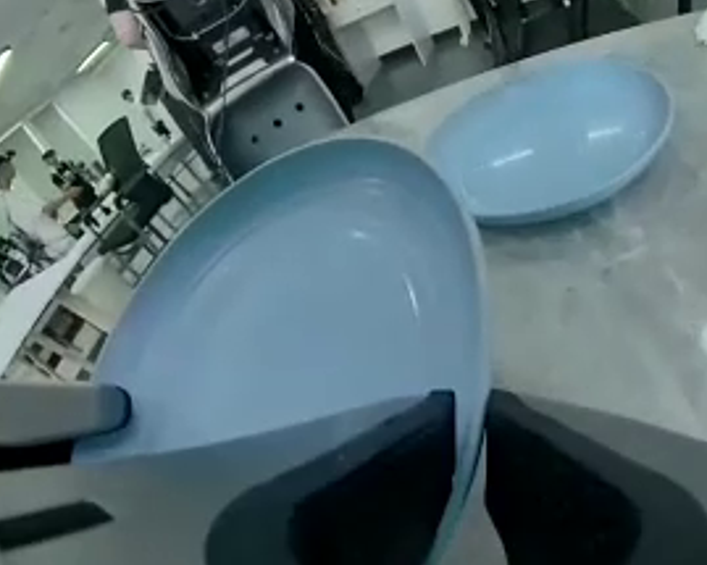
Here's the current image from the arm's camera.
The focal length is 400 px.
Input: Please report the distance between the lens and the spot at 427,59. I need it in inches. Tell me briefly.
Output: Measured from the camera, the spot at 427,59 is 118.3 inches away.
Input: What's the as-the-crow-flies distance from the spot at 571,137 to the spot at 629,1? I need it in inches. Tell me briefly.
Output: The spot at 571,137 and the spot at 629,1 sit about 120.9 inches from each other.
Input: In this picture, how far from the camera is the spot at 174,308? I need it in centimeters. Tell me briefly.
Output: Measured from the camera, the spot at 174,308 is 24.3 centimeters away.
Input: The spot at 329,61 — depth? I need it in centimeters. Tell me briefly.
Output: The spot at 329,61 is at a depth of 88.8 centimeters.
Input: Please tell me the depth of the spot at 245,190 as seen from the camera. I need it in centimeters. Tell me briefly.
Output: In this image, the depth of the spot at 245,190 is roughly 23.5 centimeters.
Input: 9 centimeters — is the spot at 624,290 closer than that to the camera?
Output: no
